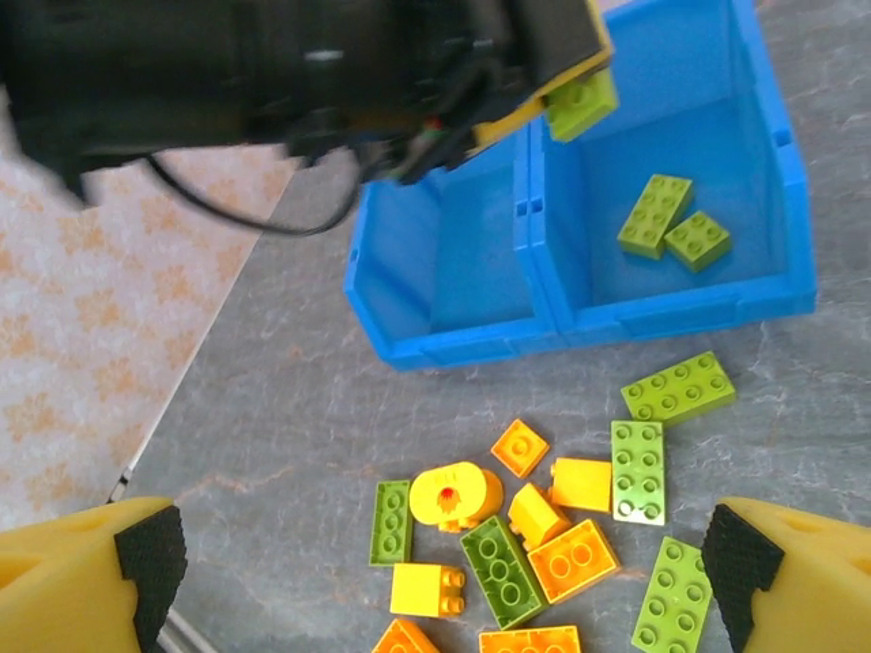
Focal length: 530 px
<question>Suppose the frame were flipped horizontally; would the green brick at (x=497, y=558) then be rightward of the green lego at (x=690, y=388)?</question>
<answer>Yes</answer>
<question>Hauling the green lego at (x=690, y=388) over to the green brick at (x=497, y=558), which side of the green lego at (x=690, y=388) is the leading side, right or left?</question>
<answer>Left</answer>
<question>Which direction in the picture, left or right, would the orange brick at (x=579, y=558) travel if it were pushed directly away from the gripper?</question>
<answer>Right</answer>
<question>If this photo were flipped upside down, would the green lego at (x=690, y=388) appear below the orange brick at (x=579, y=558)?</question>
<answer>Yes</answer>
